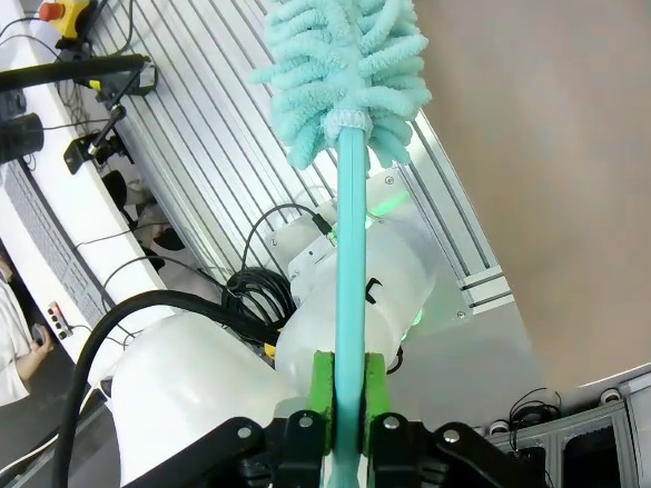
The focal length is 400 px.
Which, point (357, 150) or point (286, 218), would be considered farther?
point (286, 218)

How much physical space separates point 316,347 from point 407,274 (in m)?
0.16

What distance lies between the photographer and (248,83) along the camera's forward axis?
0.53 meters

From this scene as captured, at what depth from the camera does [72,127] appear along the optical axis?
58.3 centimetres

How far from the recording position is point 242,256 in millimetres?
661

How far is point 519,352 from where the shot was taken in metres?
1.32

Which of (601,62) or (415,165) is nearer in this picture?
(601,62)

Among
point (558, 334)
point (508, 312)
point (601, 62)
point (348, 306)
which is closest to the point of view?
point (348, 306)

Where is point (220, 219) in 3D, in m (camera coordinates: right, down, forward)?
(-0.173, -0.041, 0.648)

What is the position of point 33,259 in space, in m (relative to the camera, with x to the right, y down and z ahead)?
(-0.725, 0.032, 0.813)

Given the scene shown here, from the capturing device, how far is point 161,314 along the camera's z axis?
64.7cm

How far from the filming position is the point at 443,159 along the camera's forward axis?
0.47 metres

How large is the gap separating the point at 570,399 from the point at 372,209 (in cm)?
130.3

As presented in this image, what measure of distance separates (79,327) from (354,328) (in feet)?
3.15

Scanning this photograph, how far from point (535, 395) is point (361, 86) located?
5.214 ft

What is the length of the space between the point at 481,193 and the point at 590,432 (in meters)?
1.33

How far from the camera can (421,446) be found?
9.5 centimetres

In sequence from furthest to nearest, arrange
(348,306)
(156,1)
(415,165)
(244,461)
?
(156,1) > (415,165) > (348,306) > (244,461)

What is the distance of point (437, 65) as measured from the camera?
30.7 centimetres

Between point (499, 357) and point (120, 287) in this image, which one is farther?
point (499, 357)

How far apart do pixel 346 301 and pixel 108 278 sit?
2.267 ft

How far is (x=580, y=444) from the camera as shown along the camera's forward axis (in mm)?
1096

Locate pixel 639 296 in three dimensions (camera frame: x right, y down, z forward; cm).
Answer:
(30.3, 4.7, 30.0)
